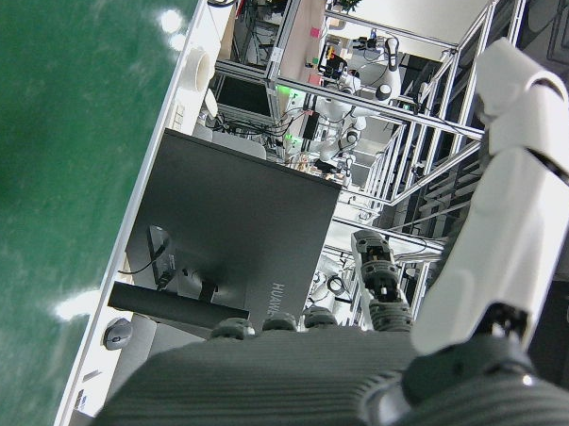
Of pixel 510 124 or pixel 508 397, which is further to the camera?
pixel 510 124

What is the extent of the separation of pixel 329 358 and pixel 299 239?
47.8 centimetres

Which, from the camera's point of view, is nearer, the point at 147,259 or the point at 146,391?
the point at 146,391

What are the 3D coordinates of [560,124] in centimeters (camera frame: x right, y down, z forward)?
(8.3, -2.6, 13.0)

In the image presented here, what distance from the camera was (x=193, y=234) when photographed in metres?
0.65

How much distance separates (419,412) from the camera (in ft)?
0.23

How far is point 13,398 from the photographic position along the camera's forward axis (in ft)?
0.65

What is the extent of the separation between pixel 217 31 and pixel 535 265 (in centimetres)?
124.4

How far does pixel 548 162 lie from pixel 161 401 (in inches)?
3.89

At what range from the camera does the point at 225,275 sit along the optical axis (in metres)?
0.69

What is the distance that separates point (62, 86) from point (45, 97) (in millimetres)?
11

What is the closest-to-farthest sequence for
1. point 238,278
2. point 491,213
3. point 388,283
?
point 491,213 → point 388,283 → point 238,278

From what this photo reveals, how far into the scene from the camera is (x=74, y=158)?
0.19 meters

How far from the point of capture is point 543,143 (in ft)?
0.32

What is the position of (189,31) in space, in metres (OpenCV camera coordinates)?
(-0.061, -0.117, 0.284)

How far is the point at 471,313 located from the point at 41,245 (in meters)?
0.17

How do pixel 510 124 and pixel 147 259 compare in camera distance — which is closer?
pixel 510 124

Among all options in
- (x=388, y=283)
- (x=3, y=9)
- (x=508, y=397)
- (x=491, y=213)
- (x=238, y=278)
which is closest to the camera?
(x=508, y=397)

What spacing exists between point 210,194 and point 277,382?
1.624ft

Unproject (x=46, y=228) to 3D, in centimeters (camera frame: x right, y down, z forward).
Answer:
(-10.1, 0.7, 18.6)

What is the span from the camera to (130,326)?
3.583 ft

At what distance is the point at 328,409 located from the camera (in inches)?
3.71

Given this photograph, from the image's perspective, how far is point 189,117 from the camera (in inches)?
44.31
